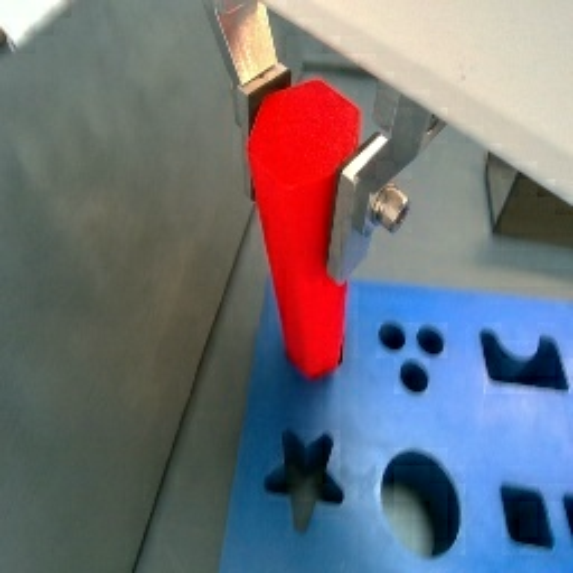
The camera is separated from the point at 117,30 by 0.303 meters.
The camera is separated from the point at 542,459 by 0.204 meters.
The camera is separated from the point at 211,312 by 0.317 meters.
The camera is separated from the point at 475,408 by 0.221 meters.
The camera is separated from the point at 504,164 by 0.395 meters.
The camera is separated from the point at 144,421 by 0.254 meters.
